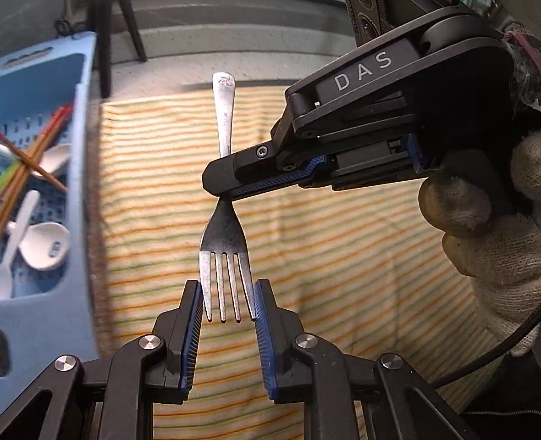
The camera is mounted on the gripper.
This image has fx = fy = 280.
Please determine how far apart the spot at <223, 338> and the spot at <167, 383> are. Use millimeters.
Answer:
108 mm
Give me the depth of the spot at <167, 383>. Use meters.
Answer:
0.065 m
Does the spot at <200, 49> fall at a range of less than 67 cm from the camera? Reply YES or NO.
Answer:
YES
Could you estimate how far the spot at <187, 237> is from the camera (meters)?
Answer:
0.198 m
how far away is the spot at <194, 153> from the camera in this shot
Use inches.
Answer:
9.3 in
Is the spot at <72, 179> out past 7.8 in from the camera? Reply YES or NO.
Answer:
NO
